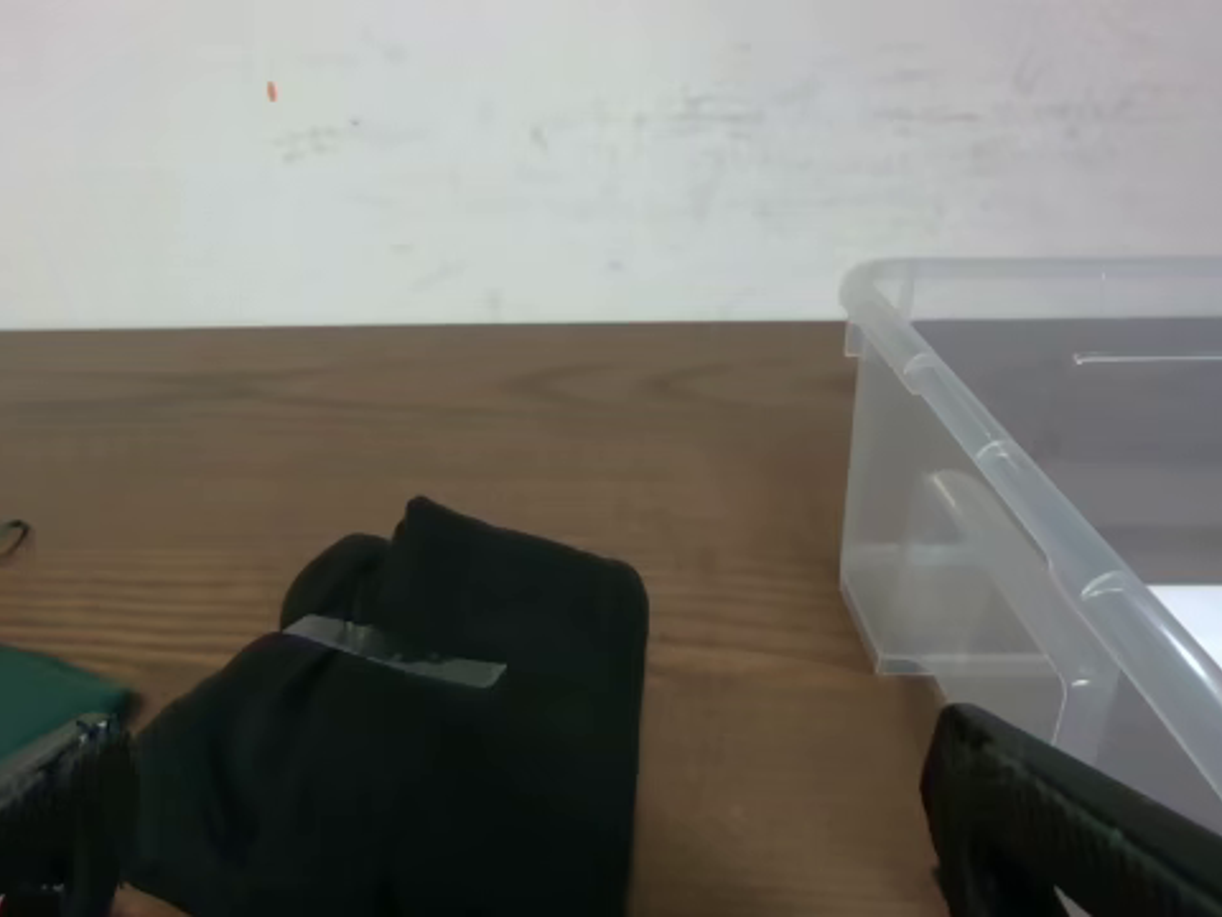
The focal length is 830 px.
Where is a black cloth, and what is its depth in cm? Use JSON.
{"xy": [362, 788], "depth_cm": 22.6}
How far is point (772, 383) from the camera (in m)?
0.53
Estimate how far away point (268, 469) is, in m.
0.46
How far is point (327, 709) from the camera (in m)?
0.25
